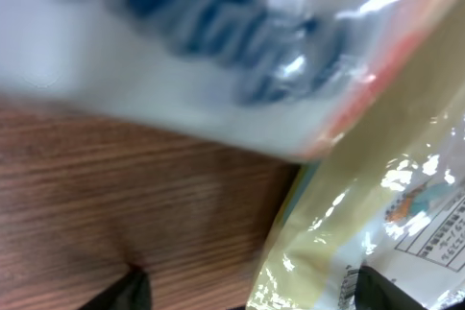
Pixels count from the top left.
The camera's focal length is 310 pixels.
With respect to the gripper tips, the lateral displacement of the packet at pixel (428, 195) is 5.9 centimetres to the right.
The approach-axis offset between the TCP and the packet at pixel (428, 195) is 1.8 centimetres.
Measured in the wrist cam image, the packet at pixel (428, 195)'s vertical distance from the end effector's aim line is 2.1 centimetres up.
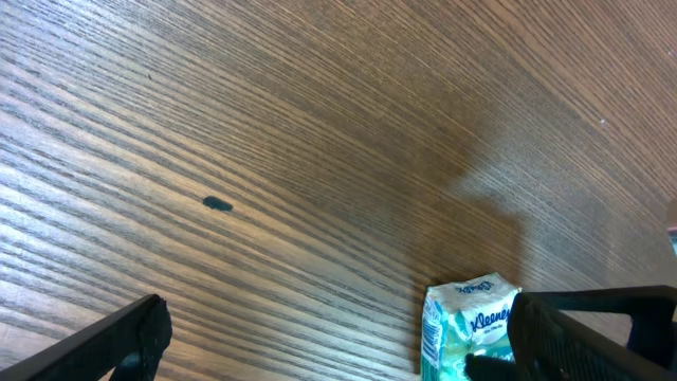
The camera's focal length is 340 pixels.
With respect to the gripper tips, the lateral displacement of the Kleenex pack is 7.0 centimetres to the right.
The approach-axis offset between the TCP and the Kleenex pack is 6.9 centimetres.
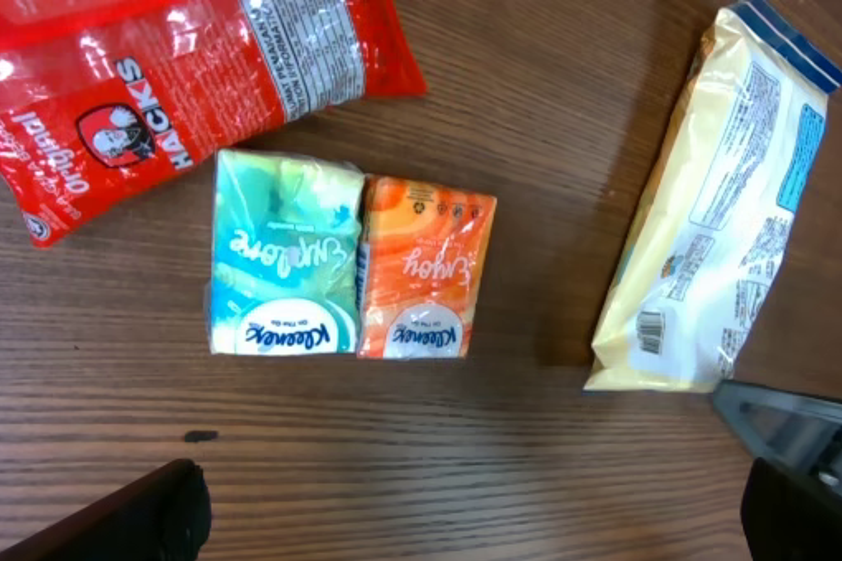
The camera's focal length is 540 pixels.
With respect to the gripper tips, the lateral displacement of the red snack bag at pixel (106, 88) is 10.2 centimetres to the left.
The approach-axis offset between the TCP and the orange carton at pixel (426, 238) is 13.4 centimetres.
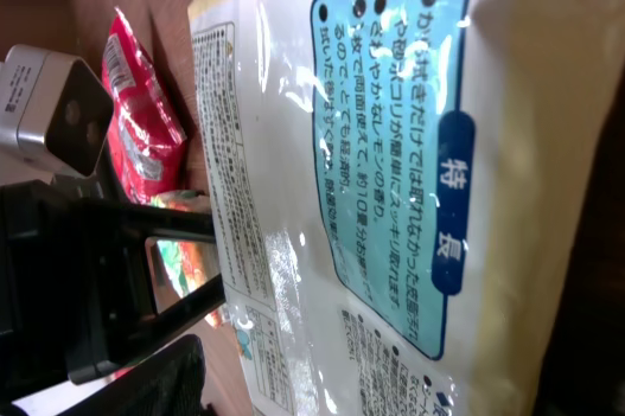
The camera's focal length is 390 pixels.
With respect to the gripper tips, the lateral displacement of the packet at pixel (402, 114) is 1.0 centimetres to the right.
